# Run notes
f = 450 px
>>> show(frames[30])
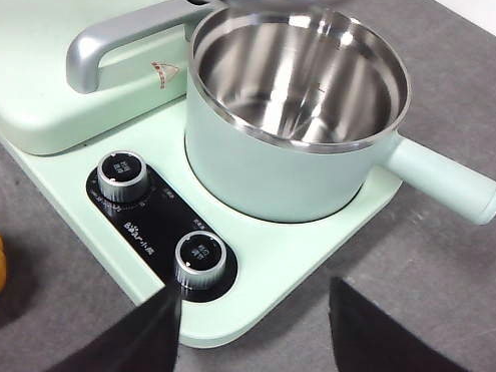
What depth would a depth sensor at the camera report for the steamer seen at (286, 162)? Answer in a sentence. Its depth is about 28.0 cm.
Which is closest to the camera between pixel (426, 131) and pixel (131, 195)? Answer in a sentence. Pretty sure it's pixel (131, 195).
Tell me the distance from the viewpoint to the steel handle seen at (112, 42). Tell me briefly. 32.0 cm or so.
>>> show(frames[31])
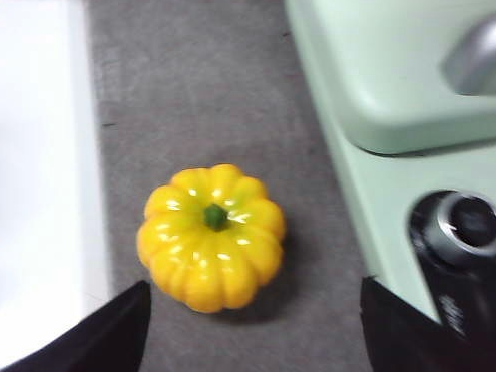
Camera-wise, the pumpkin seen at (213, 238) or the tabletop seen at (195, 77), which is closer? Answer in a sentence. The pumpkin is nearer the lens.
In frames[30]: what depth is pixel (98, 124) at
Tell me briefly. Maybe 34.7 cm.
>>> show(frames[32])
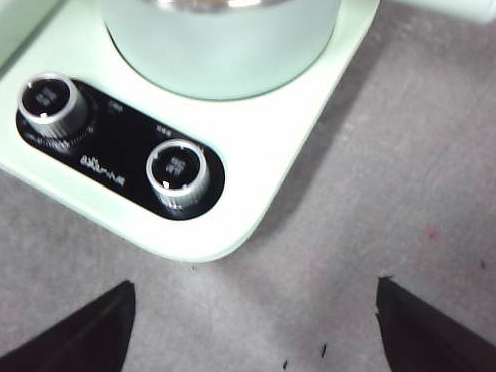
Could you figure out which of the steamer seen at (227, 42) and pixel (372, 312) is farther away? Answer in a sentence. Pixel (372, 312) lies farther out.
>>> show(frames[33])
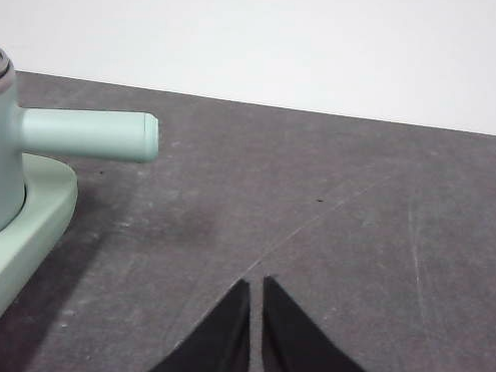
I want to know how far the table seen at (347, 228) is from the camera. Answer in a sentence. The depth is 42.7 cm.
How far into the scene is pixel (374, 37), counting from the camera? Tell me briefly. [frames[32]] Somewhere near 36.7 cm.
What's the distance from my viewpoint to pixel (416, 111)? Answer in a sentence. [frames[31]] I'd say 23.0 cm.
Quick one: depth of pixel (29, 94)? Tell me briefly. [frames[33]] 63.5 cm.
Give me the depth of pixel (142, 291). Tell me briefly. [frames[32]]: About 29.7 cm.
